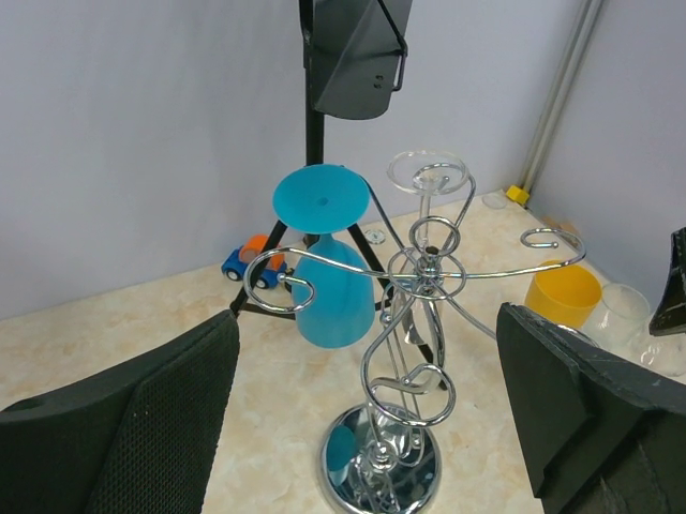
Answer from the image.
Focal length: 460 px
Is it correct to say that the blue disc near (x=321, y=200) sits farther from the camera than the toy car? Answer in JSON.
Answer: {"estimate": "no"}
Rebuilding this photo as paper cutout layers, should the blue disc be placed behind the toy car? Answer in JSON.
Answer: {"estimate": "no"}
